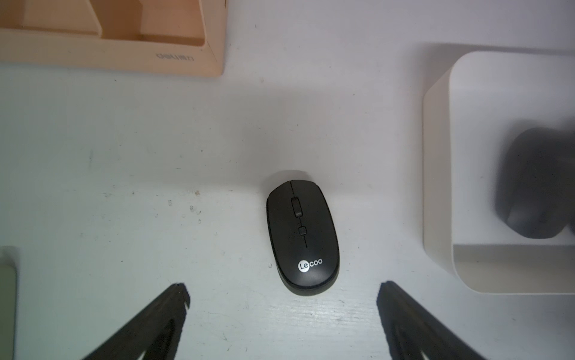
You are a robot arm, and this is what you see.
- the storage box seen at x=166, y=36 in-plane fingertip correction (cm; positive means right and down): [-11.7, -11.5]
- the scroll wheel horizontal side vs hand: right
- the black mouse seen at x=300, y=223 horizontal offset from tool tip (cm; use signs: + is right): 1.4
- the scroll wheel distance to camera (cm): 17.8
